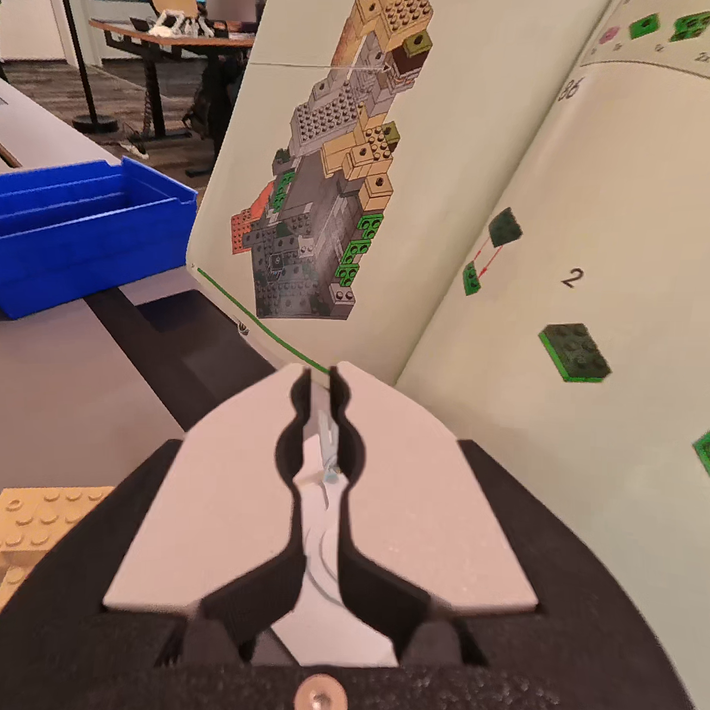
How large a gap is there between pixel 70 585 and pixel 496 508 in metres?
0.071

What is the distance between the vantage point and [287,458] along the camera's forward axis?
9.3 cm

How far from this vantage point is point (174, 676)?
46 mm

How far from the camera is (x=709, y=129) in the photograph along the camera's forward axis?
4.88 inches

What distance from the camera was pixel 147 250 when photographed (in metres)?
0.601

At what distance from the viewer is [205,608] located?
0.059 meters

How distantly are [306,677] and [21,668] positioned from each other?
3.7cm

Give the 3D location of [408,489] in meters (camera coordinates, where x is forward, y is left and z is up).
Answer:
(0.082, -0.010, -0.026)

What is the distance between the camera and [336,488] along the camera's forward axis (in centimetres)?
36.3

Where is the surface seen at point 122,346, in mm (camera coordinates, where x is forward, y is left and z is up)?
(494, 273, 8)

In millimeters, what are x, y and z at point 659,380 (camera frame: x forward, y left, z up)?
(122, -79, -8)

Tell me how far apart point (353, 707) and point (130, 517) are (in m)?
0.048

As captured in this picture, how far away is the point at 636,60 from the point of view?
137mm

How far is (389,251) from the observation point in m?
0.193

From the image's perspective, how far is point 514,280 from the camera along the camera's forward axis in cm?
14.4
